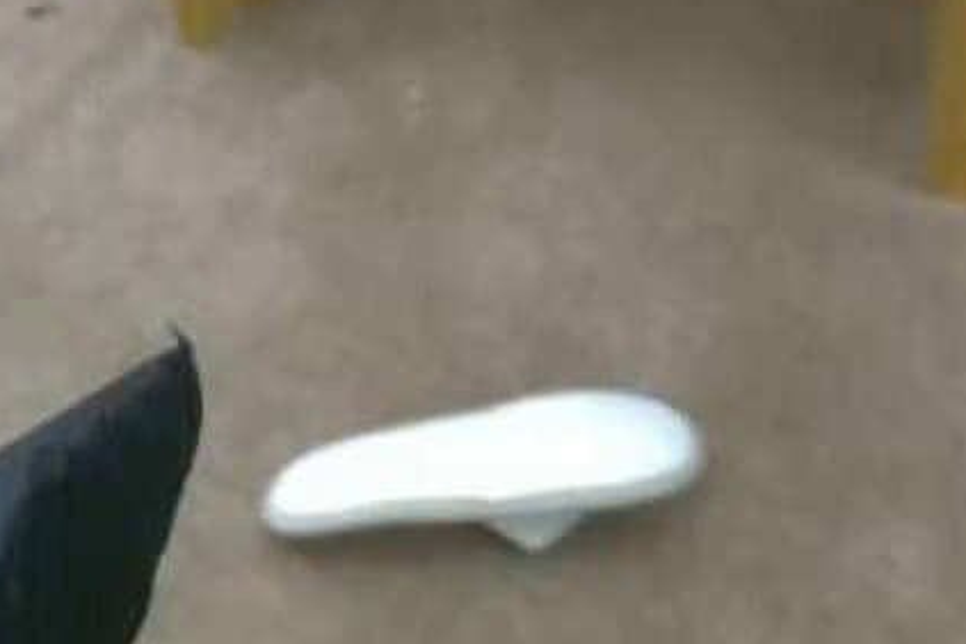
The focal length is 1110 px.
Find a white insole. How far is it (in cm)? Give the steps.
Location: (485, 464)
Opposite edges: (271, 531), (702, 436)
Apparent span = sqrt((702 - 271)^2 + (531 - 436)^2) = 441 px
Physical span: about 25.7 cm
Depth = focal length * physical span / apparent span = 1110 * 25.7 / 441 = 64.7 cm
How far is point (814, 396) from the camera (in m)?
0.75
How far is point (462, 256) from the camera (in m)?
0.84
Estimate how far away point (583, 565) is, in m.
0.65
